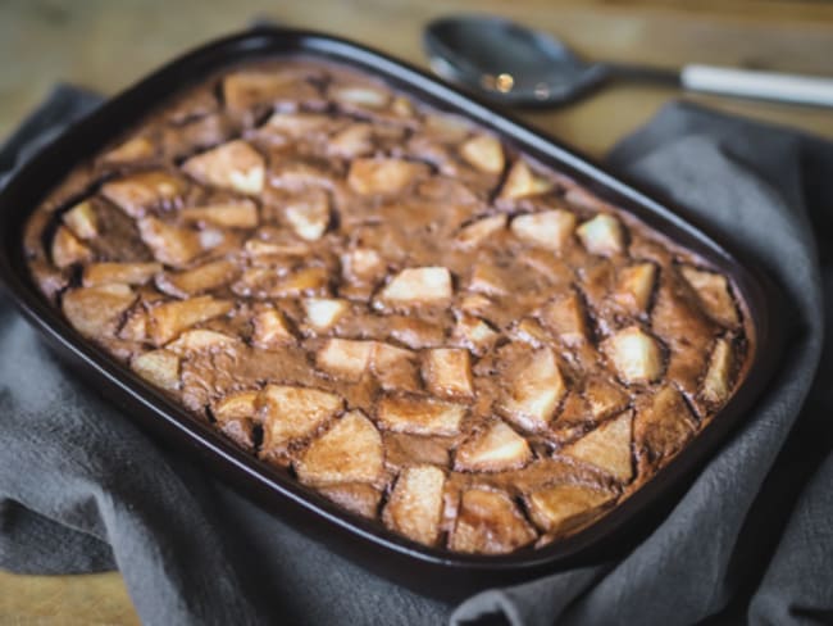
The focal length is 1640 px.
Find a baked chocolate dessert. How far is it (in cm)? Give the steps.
Location: (390, 305)
Opposite edges: (62, 187), (708, 418)
Span in the image = sqrt((708 - 62)^2 + (418 - 187)^2) = 686 px
Real span ≈ 25.1 cm
Distance = focal length * real span / span in the image = 1640 * 25.1 / 686 = 60.0 cm
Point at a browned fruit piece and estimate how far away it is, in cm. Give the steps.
Location: (264, 89)
Opposite edges: (223, 91), (314, 87)
Span in the image = sqrt((314 - 223)^2 + (91 - 87)^2) = 91 px
Real span ≈ 3.8 cm
Distance = focal length * real span / span in the image = 1640 * 3.8 / 91 = 68.5 cm
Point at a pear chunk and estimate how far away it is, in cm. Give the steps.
Location: (419, 416)
Opposite edges: (378, 412), (461, 420)
Span in the image = sqrt((461 - 378)^2 + (420 - 412)^2) = 83 px
Real span ≈ 2.9 cm
Distance = focal length * real span / span in the image = 1640 * 2.9 / 83 = 57.3 cm
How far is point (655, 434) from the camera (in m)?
0.559
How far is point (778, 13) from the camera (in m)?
0.804
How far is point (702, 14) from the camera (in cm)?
79.6
